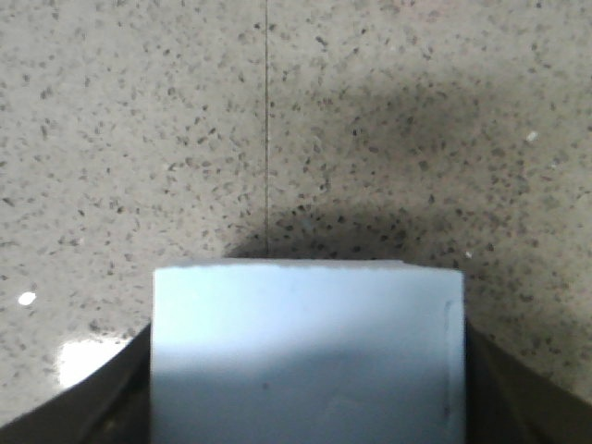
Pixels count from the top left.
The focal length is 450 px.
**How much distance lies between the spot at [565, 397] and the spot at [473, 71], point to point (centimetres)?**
I'd say 11.5 cm.

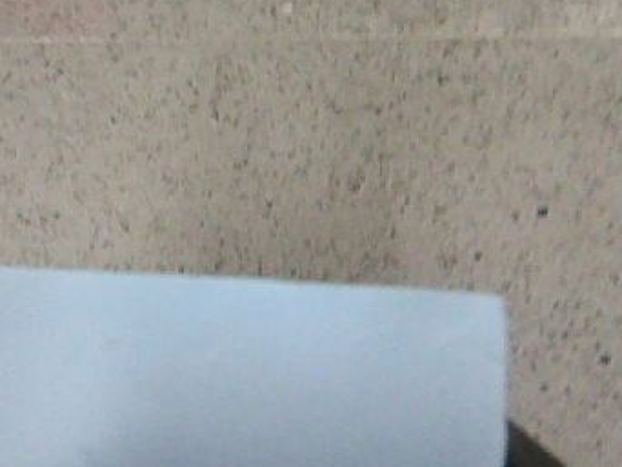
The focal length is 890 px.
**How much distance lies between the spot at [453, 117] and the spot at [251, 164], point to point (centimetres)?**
I'd say 6.8 cm.

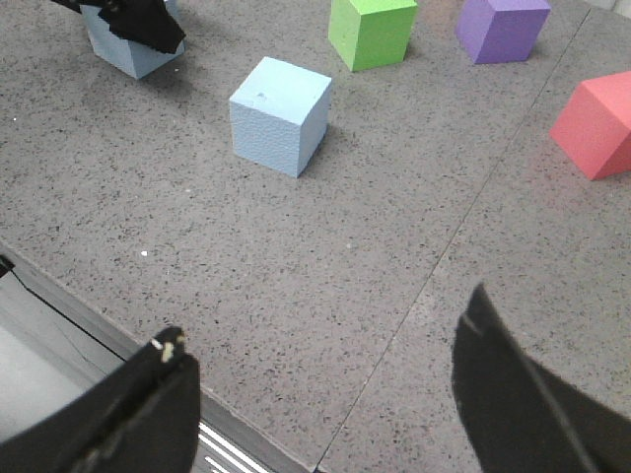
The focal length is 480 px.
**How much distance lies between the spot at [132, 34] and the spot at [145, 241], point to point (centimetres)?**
I'd say 18.4 cm.

